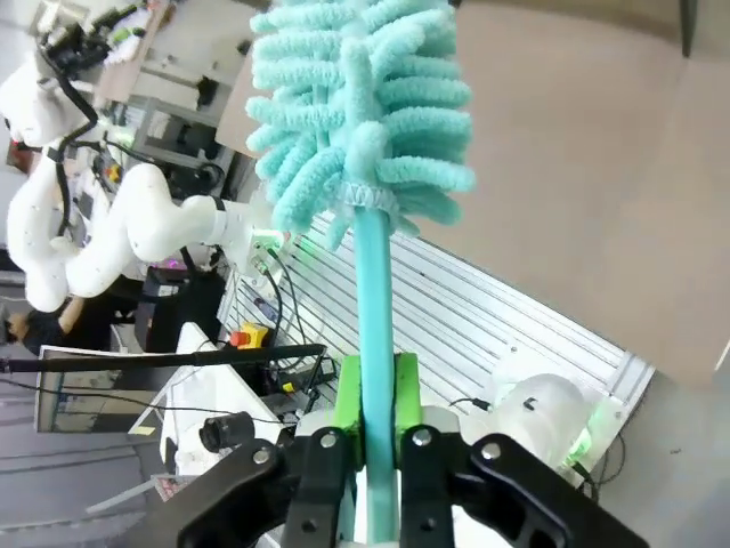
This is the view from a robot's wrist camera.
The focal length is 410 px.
| distance camera to the fluffy teal duster seen at (363, 113) | 102mm |
| line length the spot at pixel (483, 72) to the fluffy teal duster seen at (363, 113) | 572mm |
| depth reading for the spot at pixel (313, 18) | 106mm |
